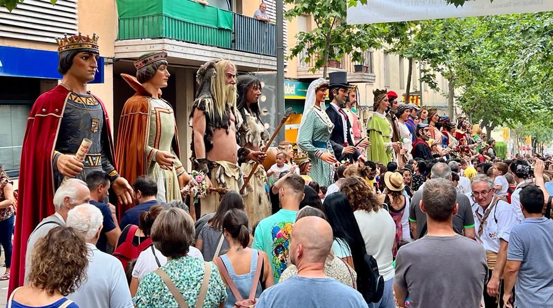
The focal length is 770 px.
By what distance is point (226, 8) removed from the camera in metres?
21.0

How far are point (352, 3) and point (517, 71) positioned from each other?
8.05 metres

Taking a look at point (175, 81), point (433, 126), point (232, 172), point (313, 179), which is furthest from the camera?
point (175, 81)

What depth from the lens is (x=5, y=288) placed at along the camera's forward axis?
896cm

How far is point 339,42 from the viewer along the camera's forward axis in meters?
18.4

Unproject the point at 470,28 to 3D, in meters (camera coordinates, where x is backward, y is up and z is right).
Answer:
(-27.83, 4.57, 7.03)

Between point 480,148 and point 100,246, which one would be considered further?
point 480,148

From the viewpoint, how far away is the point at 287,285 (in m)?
3.30

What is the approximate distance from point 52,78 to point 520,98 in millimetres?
27049

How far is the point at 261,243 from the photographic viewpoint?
5371mm

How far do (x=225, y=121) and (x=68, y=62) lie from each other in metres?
1.88

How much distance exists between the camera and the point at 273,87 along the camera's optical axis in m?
11.2

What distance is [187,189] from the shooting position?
7066mm

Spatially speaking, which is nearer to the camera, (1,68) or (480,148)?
(1,68)

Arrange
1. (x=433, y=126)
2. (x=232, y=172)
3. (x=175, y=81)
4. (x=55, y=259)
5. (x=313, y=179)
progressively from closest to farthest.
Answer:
(x=55, y=259) < (x=232, y=172) < (x=313, y=179) < (x=433, y=126) < (x=175, y=81)

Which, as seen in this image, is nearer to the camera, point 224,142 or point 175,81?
point 224,142

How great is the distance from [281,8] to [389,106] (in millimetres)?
2475

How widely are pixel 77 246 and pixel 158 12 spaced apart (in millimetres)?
13173

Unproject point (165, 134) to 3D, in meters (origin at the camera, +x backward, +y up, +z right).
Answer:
(-7.04, 0.18, -1.02)

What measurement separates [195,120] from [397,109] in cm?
689

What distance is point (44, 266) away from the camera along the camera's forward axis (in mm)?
3637

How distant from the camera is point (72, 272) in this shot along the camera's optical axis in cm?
367

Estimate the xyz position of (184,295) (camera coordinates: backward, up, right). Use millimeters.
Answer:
(-4094, -758, -494)
